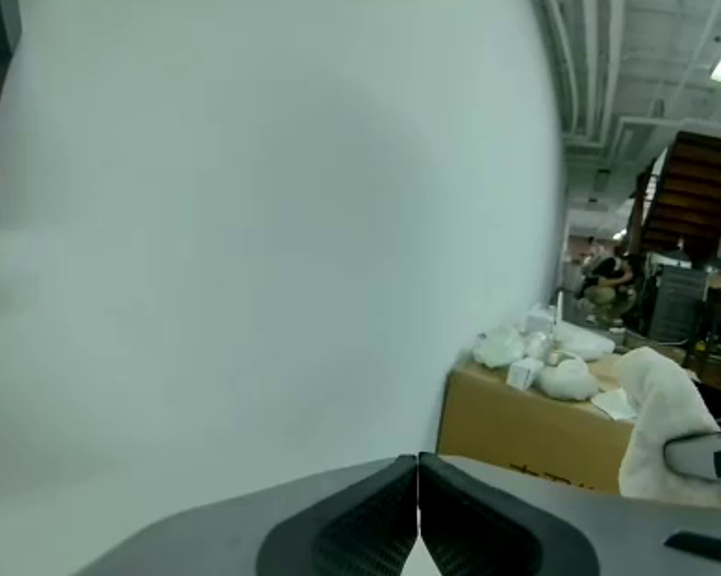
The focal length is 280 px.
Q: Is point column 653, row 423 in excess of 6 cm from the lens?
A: Yes
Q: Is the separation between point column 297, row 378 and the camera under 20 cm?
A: No
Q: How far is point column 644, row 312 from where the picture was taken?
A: About 222 cm from the camera.
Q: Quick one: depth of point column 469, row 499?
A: The depth is 6 cm.
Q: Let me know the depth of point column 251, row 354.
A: Roughly 28 cm.
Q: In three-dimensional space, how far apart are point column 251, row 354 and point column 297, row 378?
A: ~8 cm
